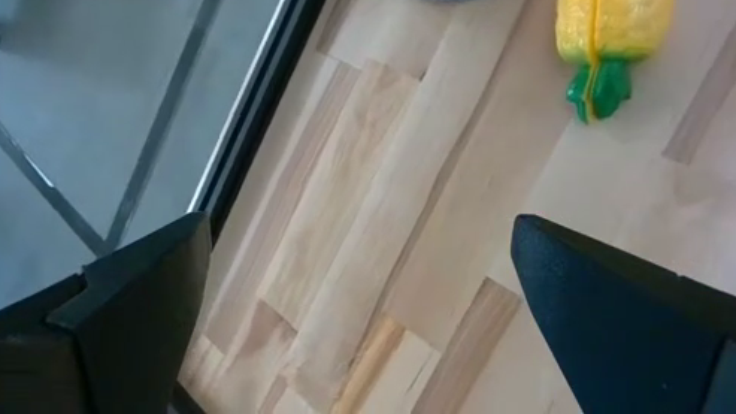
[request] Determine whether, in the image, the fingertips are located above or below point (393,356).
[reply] Above
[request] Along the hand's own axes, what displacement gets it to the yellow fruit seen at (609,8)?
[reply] Right: 120 mm; up: 41 mm; forward: 128 mm
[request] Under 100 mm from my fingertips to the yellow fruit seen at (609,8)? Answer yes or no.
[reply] No
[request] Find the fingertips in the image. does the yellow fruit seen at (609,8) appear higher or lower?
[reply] Higher
